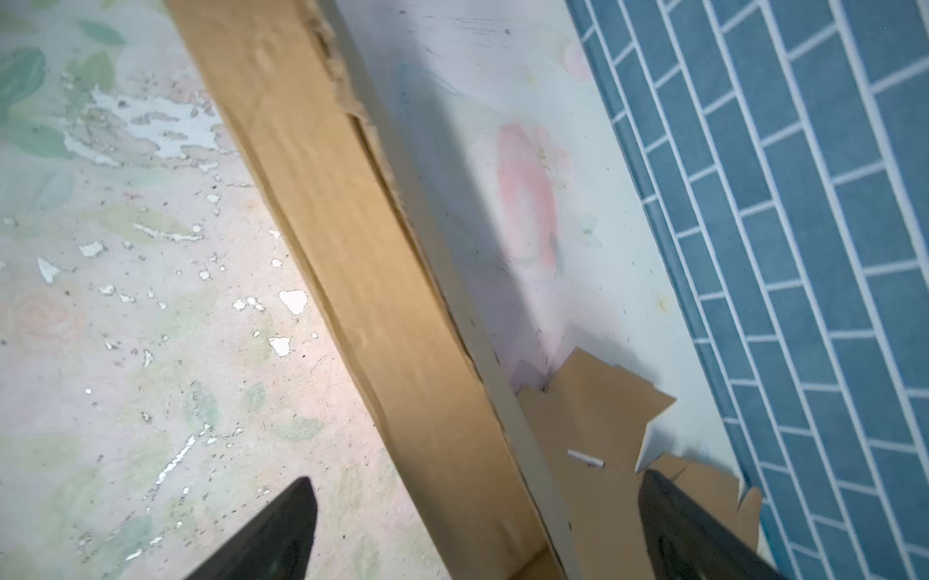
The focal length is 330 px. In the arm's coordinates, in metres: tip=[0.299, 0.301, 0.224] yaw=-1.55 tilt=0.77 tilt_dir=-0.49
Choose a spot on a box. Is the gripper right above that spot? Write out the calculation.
Box: at (352, 252)
Spot straight below the gripper: (420, 453)
Error right in the image ≈ -0.031 m
Error up in the image ≈ 0.077 m
Image right, in the arm's axes = (cos(yaw), sin(yaw)) = (cos(-1.55), sin(-1.55)) = (0.021, -1.000)
Image up, in the arm's axes = (-sin(yaw), cos(yaw)) = (1.000, 0.021)
Move = error right · image right + error up · image up = -0.031 · (0.021, -1.000) + 0.077 · (1.000, 0.021) = (0.076, 0.033) m
Goal = tip + move = (0.299, 0.301) + (0.076, 0.033) = (0.375, 0.334) m
Length of the move = √(0.076² + 0.033²) = 0.083 m
Lined up (within 0.02 m)? 0.083 ≥ 0.02, so no
